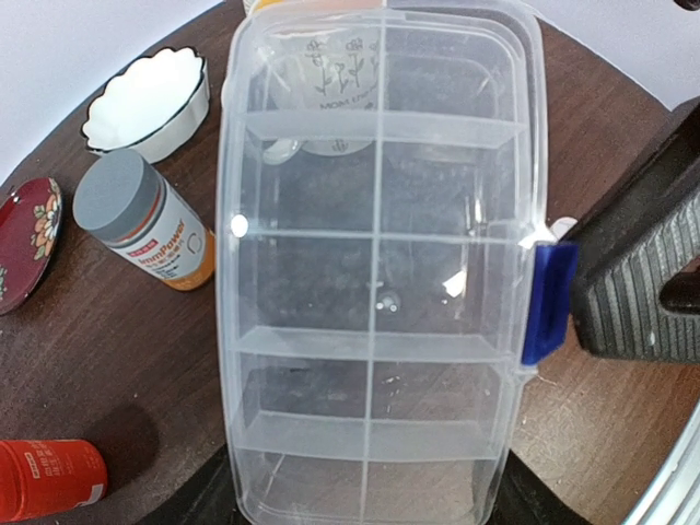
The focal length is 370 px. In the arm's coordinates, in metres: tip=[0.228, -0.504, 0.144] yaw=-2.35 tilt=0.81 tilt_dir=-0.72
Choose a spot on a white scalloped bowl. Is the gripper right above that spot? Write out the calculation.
White scalloped bowl: pixel (151, 108)
Spot straight below the gripper: (363, 464)
Error right in the image ≈ -0.224 m
Error up in the image ≈ 0.286 m
Image right, in the arm's axes = (cos(yaw), sin(yaw)) = (cos(-2.35), sin(-2.35)) = (-0.703, -0.711)
Image up, in the arm's axes = (-sin(yaw), cos(yaw)) = (0.711, -0.703)
Move = error right * image right + error up * image up = -0.224 * (-0.703, -0.711) + 0.286 * (0.711, -0.703) = (0.361, -0.042) m
Goal = tip + move = (0.228, -0.504) + (0.361, -0.042) = (0.589, -0.546) m
Length of the move = sqrt(0.361^2 + (-0.042)^2) = 0.363 m
Lined up (within 0.02 m)? 0.363 >= 0.02, so no
